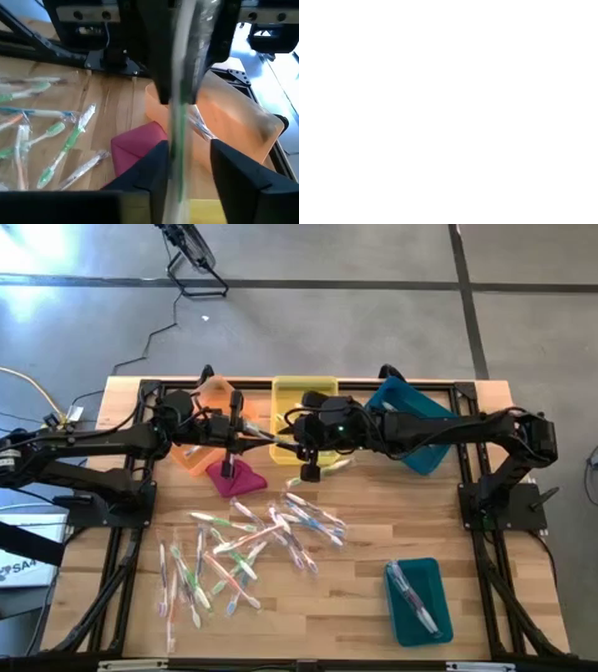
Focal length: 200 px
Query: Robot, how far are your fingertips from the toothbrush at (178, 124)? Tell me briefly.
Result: 2.0 cm, roughly.
